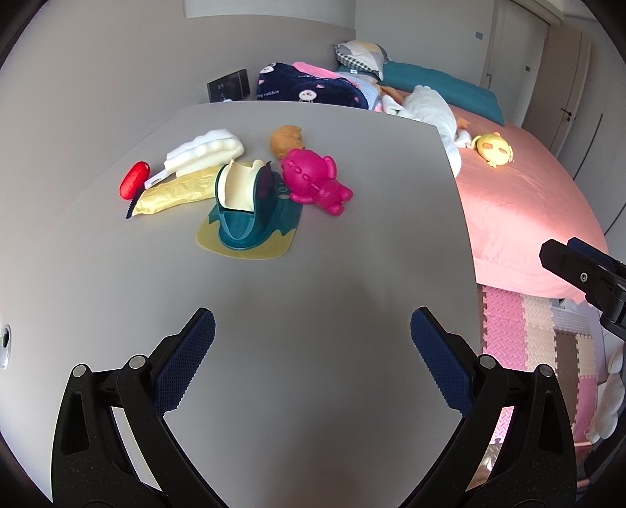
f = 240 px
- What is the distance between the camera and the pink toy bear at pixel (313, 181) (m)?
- 0.18 metres
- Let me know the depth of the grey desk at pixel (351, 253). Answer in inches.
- 7 inches
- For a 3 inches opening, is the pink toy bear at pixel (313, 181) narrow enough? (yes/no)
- yes
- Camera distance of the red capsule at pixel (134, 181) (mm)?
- 197 millimetres
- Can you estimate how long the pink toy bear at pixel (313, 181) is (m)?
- 0.06 metres
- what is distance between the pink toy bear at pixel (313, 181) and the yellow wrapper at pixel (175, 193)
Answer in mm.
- 126 millimetres
